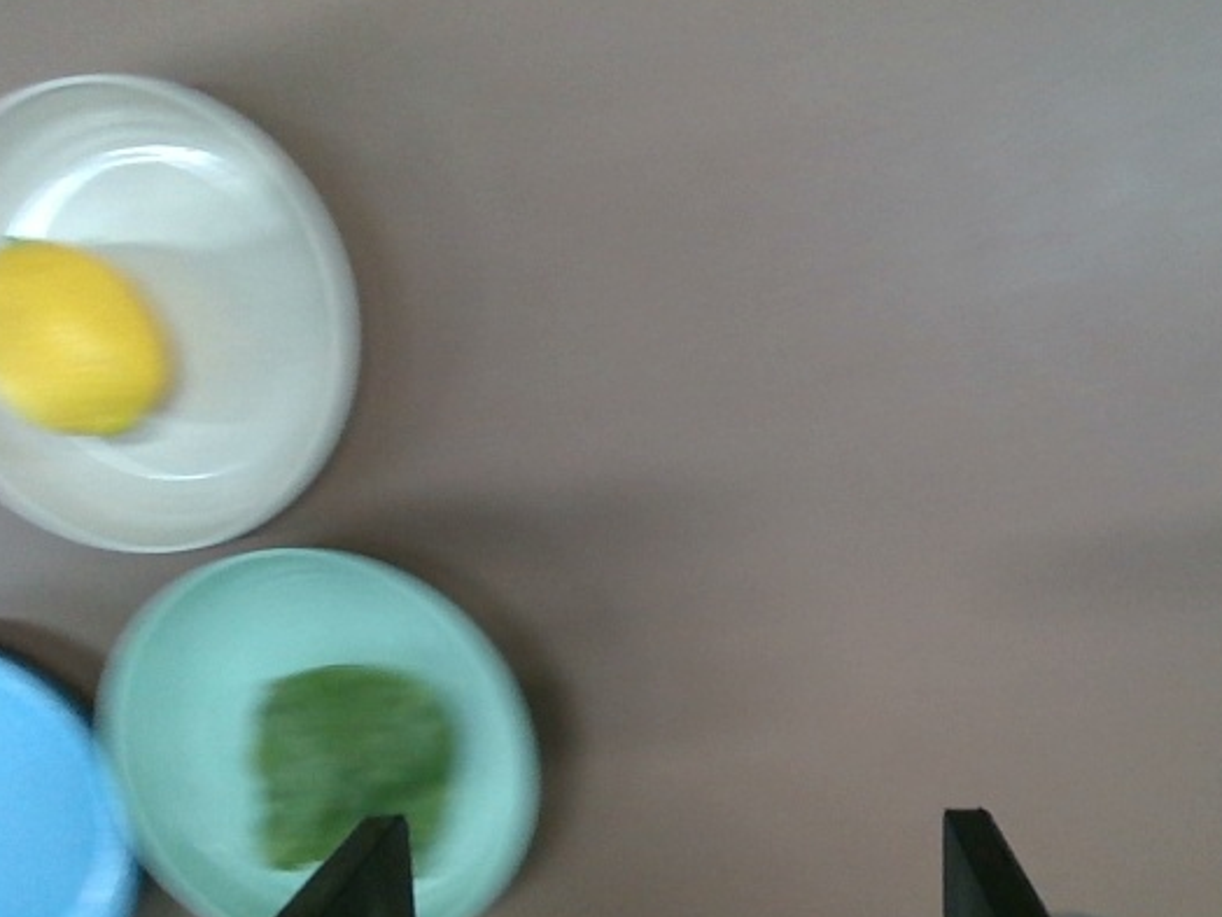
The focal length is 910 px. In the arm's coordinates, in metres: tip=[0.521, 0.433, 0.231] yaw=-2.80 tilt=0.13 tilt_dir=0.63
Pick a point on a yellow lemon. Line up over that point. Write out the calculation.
Yellow lemon: pixel (78, 353)
Going straight down, the gripper lands at: (778, 550)
Error right in the picture: about -0.272 m
Error up in the picture: about 0.089 m
Picture right, in the arm's axes = (cos(yaw), sin(yaw)) = (cos(-2.80), sin(-2.80)) = (-0.942, -0.335)
Picture up, in the arm's axes = (-sin(yaw), cos(yaw)) = (0.335, -0.942)
Move = error right * picture right + error up * picture up = -0.272 * (-0.942, -0.335) + 0.089 * (0.335, -0.942) = (0.286, 0.007) m
Target = tip + move = (0.521, 0.433) + (0.286, 0.007) = (0.807, 0.440) m
Distance to move = sqrt(0.286^2 + 0.007^2) = 0.286 m
Lined up to begin with (within 0.02 m)? 0.286 >= 0.02, so no
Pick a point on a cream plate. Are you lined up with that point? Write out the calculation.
Cream plate: pixel (136, 171)
Going straight down, the gripper lands at: (778, 550)
Error right in the picture: about -0.272 m
Error up in the picture: about 0.167 m
Picture right, in the arm's axes = (cos(yaw), sin(yaw)) = (cos(-2.80), sin(-2.80)) = (-0.942, -0.335)
Picture up, in the arm's axes = (-sin(yaw), cos(yaw)) = (0.335, -0.942)
Move = error right * picture right + error up * picture up = -0.272 * (-0.942, -0.335) + 0.167 * (0.335, -0.942) = (0.312, -0.066) m
Target = tip + move = (0.521, 0.433) + (0.312, -0.066) = (0.833, 0.367) m
Distance to move = sqrt(0.312^2 + (-0.066)^2) = 0.319 m
Lined up (within 0.02 m)? 0.319 >= 0.02, so no
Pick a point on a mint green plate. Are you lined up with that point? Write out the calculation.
Mint green plate: pixel (246, 621)
Going straight down, the gripper lands at: (778, 550)
Error right in the picture: about -0.245 m
Error up in the picture: about -0.034 m
Picture right, in the arm's axes = (cos(yaw), sin(yaw)) = (cos(-2.80), sin(-2.80)) = (-0.942, -0.335)
Picture up, in the arm's axes = (-sin(yaw), cos(yaw)) = (0.335, -0.942)
Move = error right * picture right + error up * picture up = -0.245 * (-0.942, -0.335) + (-0.034) * (0.335, -0.942) = (0.219, 0.114) m
Target = tip + move = (0.521, 0.433) + (0.219, 0.114) = (0.740, 0.547) m
Distance to move = sqrt(0.219^2 + 0.114^2) = 0.247 m
Lined up (within 0.02 m)? 0.247 >= 0.02, so no
